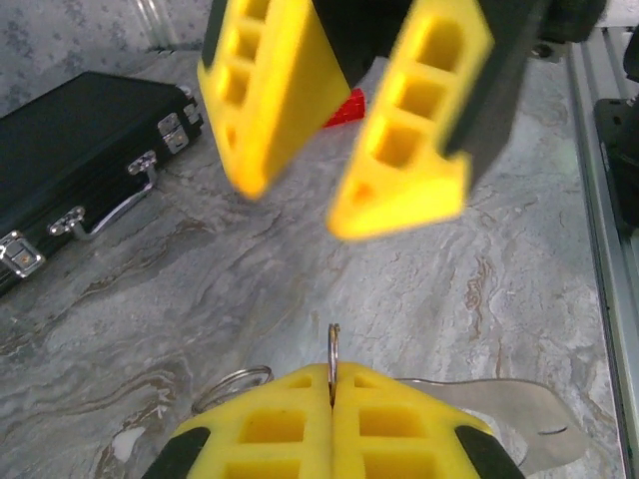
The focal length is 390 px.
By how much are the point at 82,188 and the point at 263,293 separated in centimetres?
21.1

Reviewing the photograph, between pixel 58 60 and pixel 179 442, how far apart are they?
2.466 ft

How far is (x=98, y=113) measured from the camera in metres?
0.43

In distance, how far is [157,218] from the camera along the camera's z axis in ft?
1.33

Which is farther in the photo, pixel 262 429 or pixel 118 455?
pixel 118 455

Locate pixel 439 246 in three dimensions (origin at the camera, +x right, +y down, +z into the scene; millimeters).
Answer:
(98, 6, 332)

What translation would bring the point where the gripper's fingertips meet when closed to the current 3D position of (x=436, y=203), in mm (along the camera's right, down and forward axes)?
(27, -44, 6)

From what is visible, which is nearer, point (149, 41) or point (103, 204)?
point (103, 204)

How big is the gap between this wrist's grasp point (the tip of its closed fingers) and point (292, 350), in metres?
0.20

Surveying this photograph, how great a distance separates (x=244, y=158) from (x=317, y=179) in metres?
0.30

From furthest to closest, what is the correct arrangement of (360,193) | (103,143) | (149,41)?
(149,41), (103,143), (360,193)

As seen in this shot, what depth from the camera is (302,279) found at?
32.9cm

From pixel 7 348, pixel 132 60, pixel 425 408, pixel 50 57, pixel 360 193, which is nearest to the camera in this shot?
pixel 425 408

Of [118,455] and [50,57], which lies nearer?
[118,455]

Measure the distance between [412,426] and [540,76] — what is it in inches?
21.86

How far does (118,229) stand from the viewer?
0.40 metres

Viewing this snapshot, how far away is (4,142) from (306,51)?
45.5 cm

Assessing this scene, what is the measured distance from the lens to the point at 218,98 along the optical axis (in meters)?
0.11

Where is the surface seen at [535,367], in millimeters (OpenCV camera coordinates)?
(139, 84, 255)

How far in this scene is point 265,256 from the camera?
350 mm

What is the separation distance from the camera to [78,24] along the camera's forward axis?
2.089 ft

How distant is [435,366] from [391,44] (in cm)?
20.5

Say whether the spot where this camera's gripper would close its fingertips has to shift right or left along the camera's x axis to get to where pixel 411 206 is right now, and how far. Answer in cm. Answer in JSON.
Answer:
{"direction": "right", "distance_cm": 2.0}

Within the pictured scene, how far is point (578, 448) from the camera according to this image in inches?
8.71

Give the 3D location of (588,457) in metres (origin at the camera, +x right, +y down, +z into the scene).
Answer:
(0.149, 0.123, 0.218)

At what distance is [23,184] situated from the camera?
14.09 inches

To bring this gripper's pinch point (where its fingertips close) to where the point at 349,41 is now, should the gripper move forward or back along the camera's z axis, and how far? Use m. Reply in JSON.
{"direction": "forward", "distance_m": 0.043}
